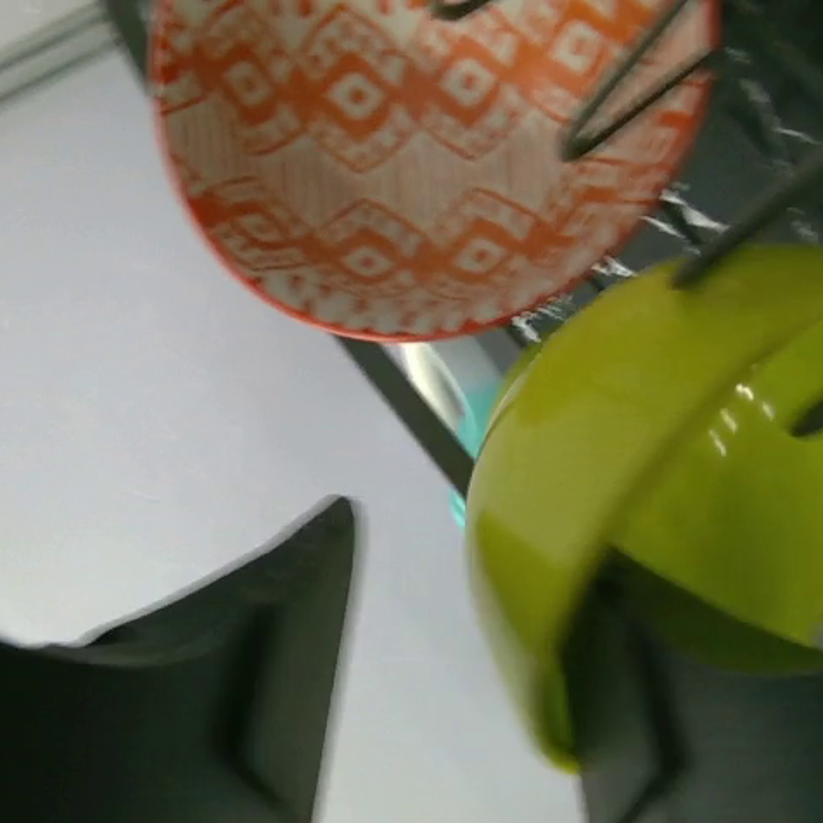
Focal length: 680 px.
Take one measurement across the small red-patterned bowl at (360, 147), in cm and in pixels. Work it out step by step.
Real span ≈ 10.5 cm
Opposite edges: (172, 170), (673, 170)
Apparent span = 673 - 172 = 501 px
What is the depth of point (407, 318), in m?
0.148
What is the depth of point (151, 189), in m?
0.615
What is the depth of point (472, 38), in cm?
17.6
